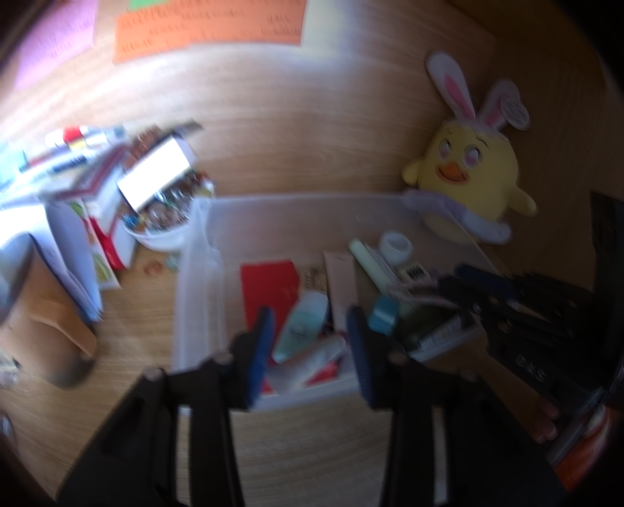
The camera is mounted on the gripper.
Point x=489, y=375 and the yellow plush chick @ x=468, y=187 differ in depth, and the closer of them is point x=489, y=375.
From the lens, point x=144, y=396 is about 51 millimeters away.
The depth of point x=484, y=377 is 172 millimeters.
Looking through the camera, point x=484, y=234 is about 228 millimeters away.
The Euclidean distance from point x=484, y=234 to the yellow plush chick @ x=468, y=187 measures 60 millimeters.
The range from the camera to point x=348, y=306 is 199 millimeters.
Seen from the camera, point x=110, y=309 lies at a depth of 173 millimeters.
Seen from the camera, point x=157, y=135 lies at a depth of 171 millimeters.
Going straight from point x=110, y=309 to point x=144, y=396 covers 194 millimeters.
